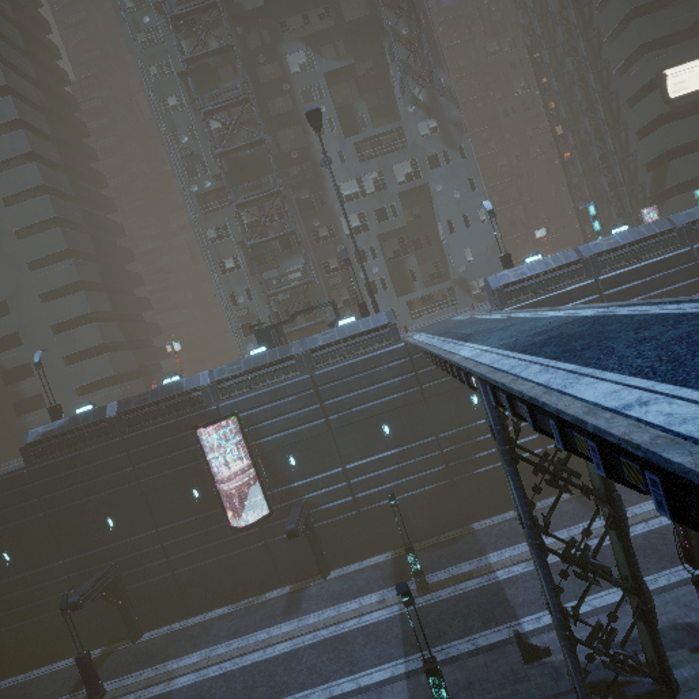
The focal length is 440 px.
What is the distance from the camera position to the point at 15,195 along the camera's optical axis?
1617 inches

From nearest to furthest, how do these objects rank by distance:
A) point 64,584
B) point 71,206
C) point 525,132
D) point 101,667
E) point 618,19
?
point 101,667, point 64,584, point 618,19, point 71,206, point 525,132

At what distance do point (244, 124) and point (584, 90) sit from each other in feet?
106

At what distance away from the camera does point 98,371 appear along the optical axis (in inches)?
1628

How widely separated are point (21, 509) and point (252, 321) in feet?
68.5

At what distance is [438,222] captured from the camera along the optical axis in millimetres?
40256

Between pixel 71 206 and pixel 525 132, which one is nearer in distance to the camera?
pixel 71 206

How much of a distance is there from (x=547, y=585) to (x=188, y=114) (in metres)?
43.7

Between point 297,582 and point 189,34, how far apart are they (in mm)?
43680

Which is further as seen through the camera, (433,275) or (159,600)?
(433,275)

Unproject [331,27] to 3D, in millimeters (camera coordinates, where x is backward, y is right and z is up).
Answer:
(-38574, -1520, 28538)

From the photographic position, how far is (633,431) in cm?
378

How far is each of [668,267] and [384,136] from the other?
26.3 metres

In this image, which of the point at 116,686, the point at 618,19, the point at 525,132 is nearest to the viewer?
the point at 116,686

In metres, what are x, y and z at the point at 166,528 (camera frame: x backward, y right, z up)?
(-27.18, -10.99, -10.83)

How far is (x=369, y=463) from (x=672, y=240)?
22826mm

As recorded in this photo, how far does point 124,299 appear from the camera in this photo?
47.2 metres

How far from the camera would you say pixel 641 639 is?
540 inches

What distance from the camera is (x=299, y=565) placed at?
89.3ft

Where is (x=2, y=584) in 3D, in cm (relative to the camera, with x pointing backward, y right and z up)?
(-2784, -2095, -1421)

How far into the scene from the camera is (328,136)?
39.2 m

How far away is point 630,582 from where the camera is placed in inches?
513

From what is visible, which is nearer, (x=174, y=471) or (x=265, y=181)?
(x=174, y=471)
